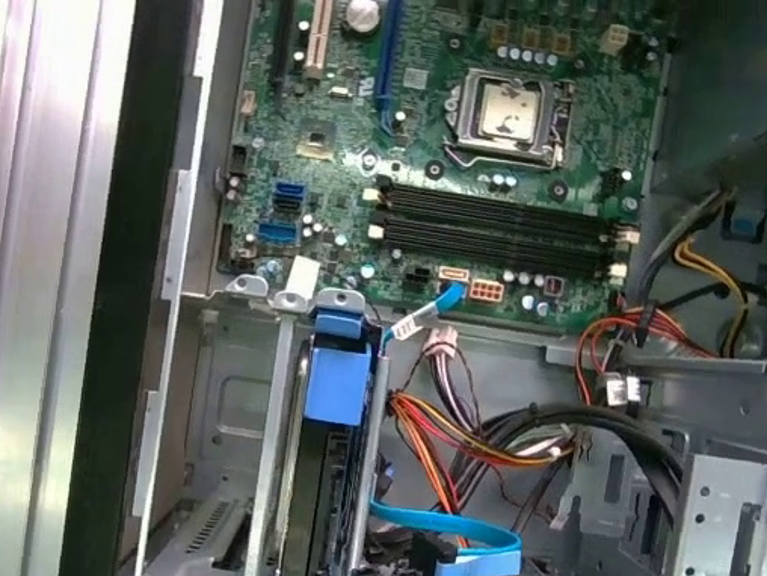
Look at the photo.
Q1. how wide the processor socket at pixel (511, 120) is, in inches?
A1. Somewhere near 1.9 in.

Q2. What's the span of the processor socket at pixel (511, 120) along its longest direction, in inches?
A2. 2.8 in end to end.

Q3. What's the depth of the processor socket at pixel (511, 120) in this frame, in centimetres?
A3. I'd estimate 34.5 cm.

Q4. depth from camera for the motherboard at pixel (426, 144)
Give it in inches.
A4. About 13.8 in.

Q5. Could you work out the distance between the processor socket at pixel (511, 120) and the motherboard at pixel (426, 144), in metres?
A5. 0.050 m or so.

